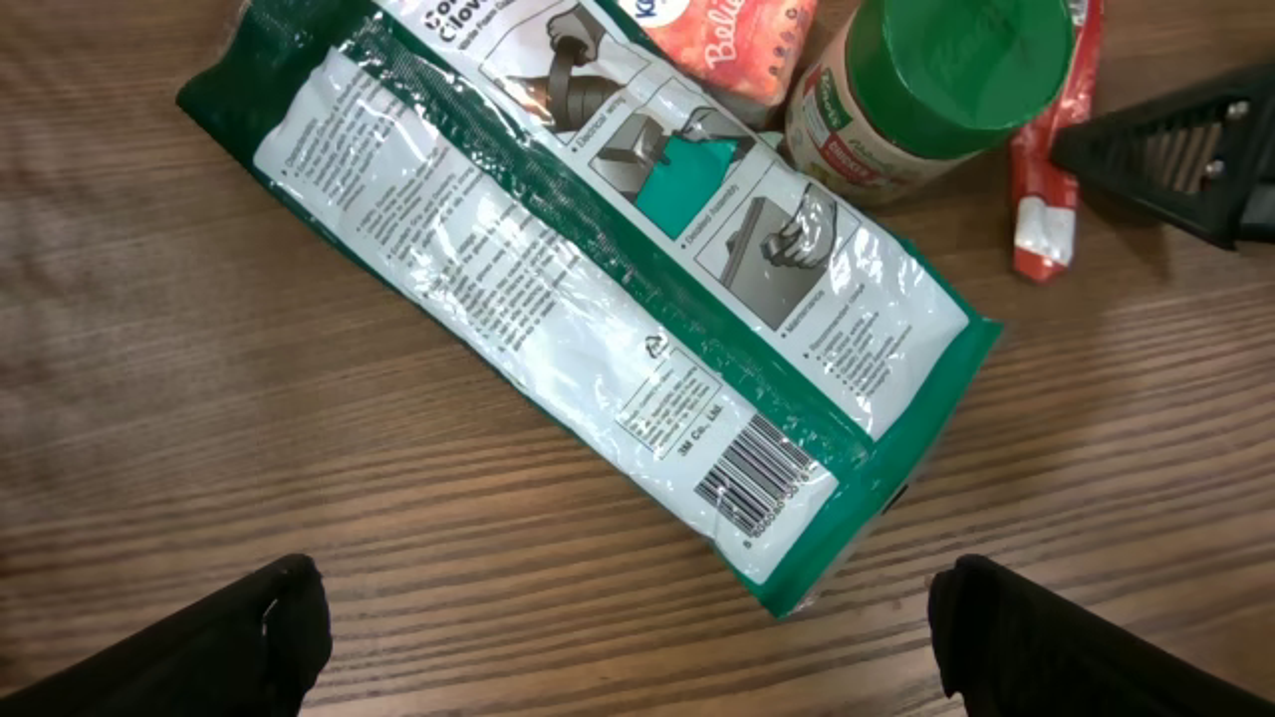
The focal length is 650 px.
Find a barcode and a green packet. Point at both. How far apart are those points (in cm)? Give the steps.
Barcode: pixel (764, 467), depth ≈ 23.2 cm
Green packet: pixel (742, 339), depth ≈ 22.5 cm
Difference in the image plane ≈ 4.6 cm
Depth difference = 23.2 - 22.5 = 0.7 cm
Distance = √(difference in the image plane² + depth difference²) = √(4.6² + 0.7²) = 4.7 cm
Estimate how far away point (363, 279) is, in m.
0.249
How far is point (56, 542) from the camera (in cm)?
22.8
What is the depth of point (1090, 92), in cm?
28.5
